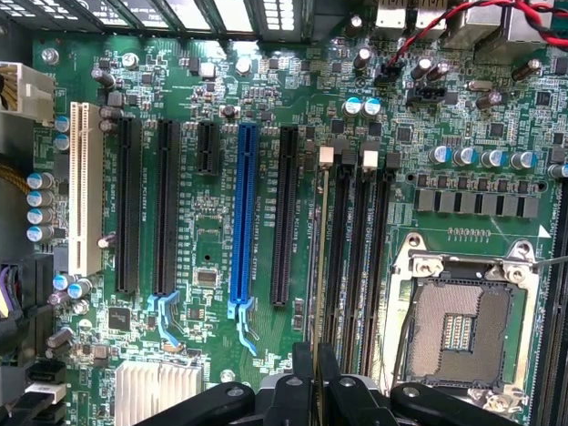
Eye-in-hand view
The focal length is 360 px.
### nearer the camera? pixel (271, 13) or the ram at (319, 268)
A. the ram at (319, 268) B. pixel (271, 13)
B. pixel (271, 13)

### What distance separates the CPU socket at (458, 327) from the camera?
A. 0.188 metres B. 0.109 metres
A. 0.188 metres

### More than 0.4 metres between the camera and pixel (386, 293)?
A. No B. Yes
A. No

